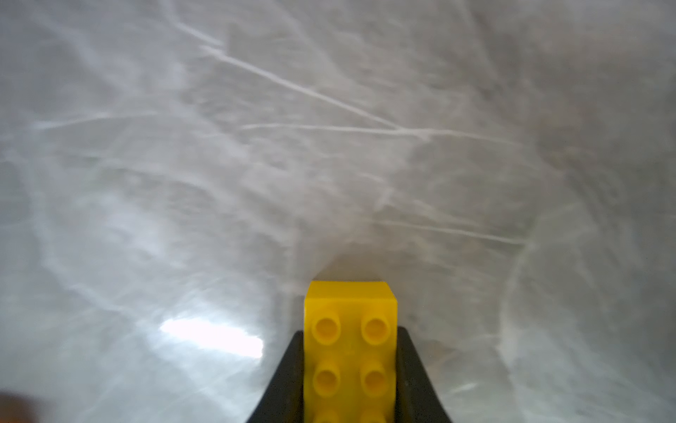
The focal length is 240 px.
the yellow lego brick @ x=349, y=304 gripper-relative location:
0.4 centimeters to the right, 2.5 centimeters up and 0.4 centimeters back
